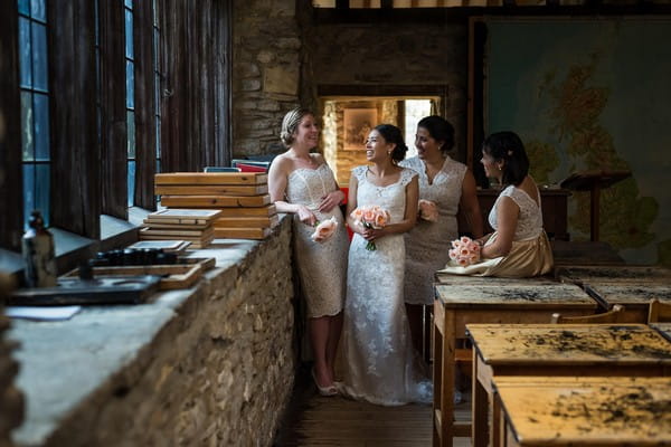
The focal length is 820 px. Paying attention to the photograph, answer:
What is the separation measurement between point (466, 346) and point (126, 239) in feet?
8.80

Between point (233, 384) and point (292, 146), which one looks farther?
point (292, 146)

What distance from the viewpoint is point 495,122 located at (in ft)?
29.9

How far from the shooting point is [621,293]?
157 inches

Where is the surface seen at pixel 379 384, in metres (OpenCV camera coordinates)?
(0.31, 1.12, 5.66)

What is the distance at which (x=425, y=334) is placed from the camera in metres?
6.76

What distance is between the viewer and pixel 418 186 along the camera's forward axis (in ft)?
19.0

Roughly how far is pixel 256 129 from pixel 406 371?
8.78ft

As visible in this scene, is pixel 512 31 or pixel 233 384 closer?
pixel 233 384

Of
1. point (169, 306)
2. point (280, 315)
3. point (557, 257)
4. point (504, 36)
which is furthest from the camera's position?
point (504, 36)

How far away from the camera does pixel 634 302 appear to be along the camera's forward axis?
3.77m

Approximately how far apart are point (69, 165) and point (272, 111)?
418 cm

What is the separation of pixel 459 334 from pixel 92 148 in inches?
75.5

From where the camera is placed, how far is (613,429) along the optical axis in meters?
2.01

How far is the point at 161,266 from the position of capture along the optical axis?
9.10ft

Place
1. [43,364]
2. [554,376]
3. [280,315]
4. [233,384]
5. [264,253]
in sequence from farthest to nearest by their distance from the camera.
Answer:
[280,315] → [264,253] → [233,384] → [554,376] → [43,364]

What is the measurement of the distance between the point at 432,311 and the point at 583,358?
331cm

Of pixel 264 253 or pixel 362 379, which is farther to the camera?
pixel 362 379

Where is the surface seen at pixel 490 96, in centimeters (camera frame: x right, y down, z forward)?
(172, -141, 909)

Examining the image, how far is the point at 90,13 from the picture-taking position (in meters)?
3.24

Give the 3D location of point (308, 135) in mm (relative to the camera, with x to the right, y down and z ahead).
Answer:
(-190, -608, 5656)

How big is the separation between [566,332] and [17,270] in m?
1.96

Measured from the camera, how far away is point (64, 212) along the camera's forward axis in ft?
10.5
